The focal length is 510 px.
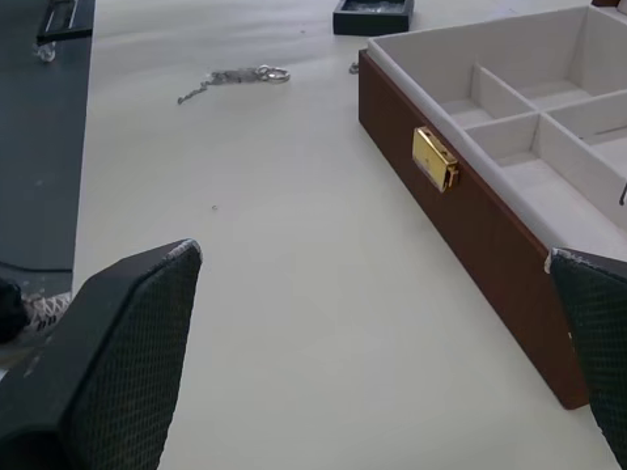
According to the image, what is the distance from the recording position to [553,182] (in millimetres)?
277

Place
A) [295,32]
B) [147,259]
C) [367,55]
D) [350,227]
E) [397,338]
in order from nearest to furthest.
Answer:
[147,259], [397,338], [350,227], [367,55], [295,32]

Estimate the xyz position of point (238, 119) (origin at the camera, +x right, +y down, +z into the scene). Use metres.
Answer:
(-0.051, -0.080, 0.355)

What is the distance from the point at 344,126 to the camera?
13.45 inches

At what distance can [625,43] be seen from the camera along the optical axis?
0.31m

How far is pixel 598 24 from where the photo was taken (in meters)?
0.33

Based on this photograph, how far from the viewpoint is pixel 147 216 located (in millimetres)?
287

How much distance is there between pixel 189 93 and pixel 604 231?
29.5 centimetres

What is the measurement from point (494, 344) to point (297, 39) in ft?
1.08

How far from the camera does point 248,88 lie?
386 mm

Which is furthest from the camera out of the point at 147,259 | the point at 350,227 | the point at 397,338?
the point at 350,227

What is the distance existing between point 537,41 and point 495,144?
106mm

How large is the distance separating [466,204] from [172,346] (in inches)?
6.65

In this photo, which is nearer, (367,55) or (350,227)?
(350,227)

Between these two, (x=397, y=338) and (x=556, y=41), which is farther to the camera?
(x=556, y=41)

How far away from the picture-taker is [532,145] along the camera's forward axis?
296 millimetres

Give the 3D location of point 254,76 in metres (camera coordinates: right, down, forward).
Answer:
(-0.046, -0.123, 0.396)

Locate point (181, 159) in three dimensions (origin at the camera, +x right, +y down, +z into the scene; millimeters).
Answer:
(-83, -48, 325)

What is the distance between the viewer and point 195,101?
0.38 m

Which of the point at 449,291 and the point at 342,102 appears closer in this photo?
the point at 449,291

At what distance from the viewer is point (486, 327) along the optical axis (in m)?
0.22

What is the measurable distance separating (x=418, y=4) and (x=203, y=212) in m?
0.35

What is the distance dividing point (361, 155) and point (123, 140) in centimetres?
16.1
